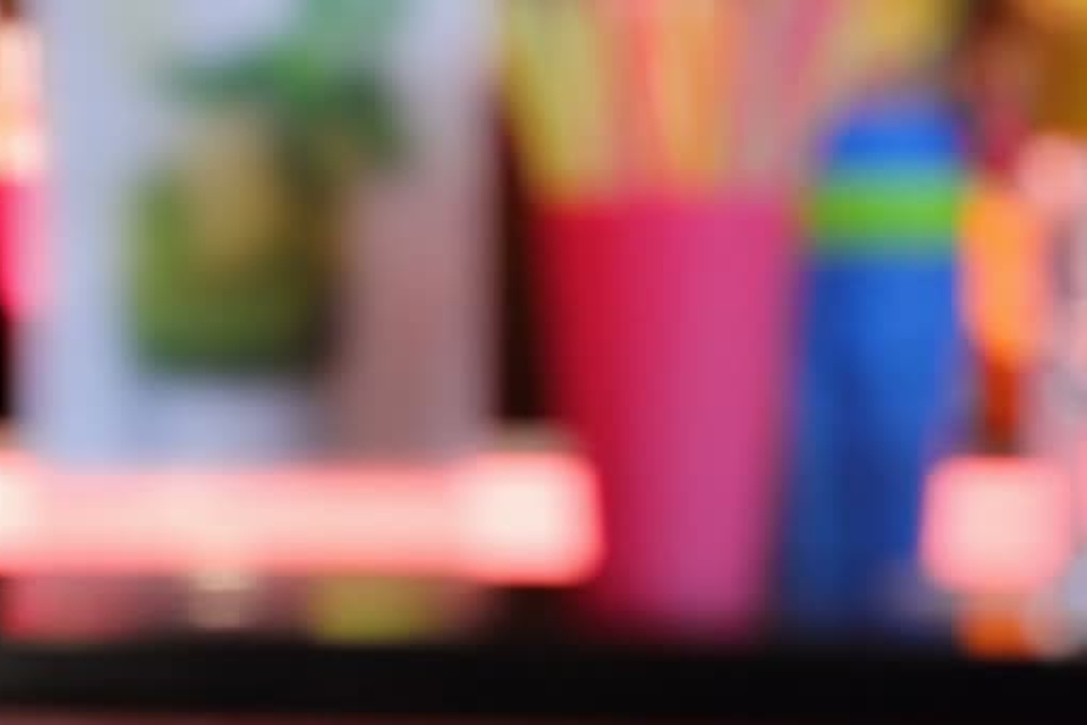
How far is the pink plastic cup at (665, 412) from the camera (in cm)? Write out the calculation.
Endpoints: (665, 193), (665, 629)
Real size ~ 14.2 cm
Apparent size = 629 - 193 = 436 px
Focal length ~ 3600 px
Distance = focal length * real size / apparent size = 3600 * 14.2 / 436 = 117.2 cm
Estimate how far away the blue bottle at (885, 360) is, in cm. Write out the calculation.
Endpoints: (899, 95), (861, 624)
Real size ~ 17.8 cm
Apparent size = sqrt((899 - 861)**2 + (624 - 95)**2) = 530 px
Distance = focal length * real size / apparent size = 3600 * 17.8 / 530 = 120.9 cm
